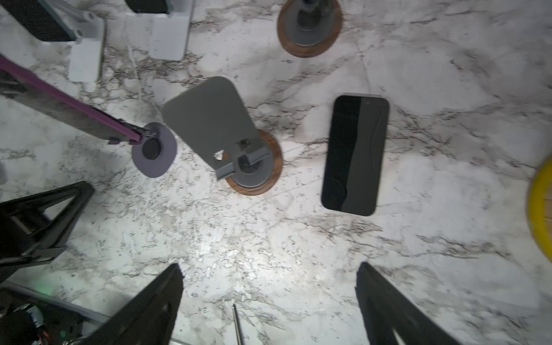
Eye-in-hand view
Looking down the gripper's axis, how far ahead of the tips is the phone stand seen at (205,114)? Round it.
Around 11 cm
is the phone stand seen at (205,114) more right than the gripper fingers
Nope
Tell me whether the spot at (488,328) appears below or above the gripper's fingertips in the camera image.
Below
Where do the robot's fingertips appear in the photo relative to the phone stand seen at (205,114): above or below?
Below
